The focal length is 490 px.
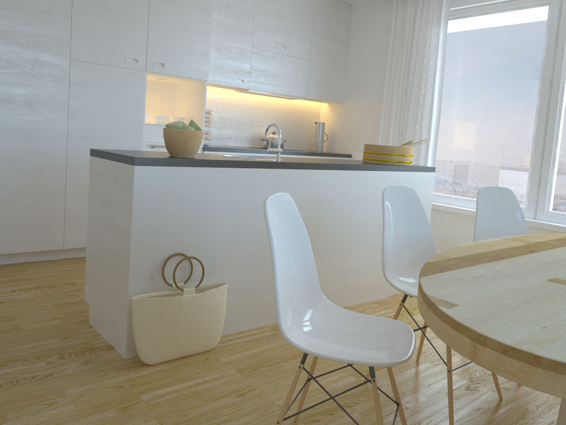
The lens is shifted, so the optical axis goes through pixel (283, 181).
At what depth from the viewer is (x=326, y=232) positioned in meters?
3.07

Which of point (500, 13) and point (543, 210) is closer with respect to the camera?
point (543, 210)

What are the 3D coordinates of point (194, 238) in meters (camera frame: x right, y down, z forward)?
(-0.44, 0.29, 2.46)

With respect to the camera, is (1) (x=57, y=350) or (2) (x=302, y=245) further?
(1) (x=57, y=350)

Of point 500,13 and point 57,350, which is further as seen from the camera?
point 500,13

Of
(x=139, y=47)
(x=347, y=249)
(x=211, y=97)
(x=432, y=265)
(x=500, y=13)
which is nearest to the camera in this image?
(x=432, y=265)

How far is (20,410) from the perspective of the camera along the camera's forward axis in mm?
1833

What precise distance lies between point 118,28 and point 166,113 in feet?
3.65

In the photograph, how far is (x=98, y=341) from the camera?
2460 mm

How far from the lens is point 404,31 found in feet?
16.8

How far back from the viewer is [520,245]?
198cm

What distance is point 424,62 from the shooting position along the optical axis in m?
4.91

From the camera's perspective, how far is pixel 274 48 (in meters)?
5.13

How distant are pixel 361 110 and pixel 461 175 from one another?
1433 millimetres

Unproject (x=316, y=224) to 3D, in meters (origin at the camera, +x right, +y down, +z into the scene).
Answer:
(0.21, 0.26, 3.00)

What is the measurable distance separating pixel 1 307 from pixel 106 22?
222 centimetres

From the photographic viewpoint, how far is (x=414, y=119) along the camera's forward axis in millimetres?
5002

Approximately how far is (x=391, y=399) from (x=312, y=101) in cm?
472

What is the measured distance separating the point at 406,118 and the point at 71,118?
10.5ft

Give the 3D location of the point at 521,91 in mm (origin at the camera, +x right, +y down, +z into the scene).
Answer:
(2124, -806, 4357)

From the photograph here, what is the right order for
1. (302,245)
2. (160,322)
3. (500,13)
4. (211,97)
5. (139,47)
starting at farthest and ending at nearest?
(211,97)
(500,13)
(139,47)
(160,322)
(302,245)

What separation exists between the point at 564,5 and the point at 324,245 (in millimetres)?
2953

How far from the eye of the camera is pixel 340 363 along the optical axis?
7.93 feet
